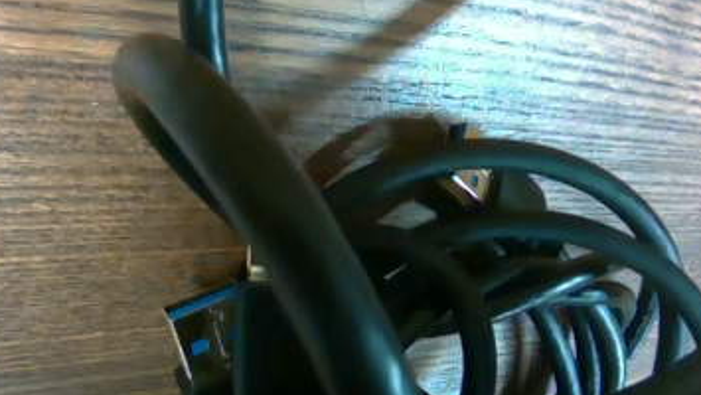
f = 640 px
Operator: How much farther away does the spot at <589, 4> sit than the spot at <269, 121>? Use cm. Leave out the unit.
Robot: 2.8
Operator: Tell me which of the spot at <676, 95> and the spot at <490, 271> is more distant from the lens.
Robot: spot at <676, 95>
Operator: how far away is the spot at <131, 360> from the camera in this shot
Use cm. Leave out the unit.
Robot: 10.9
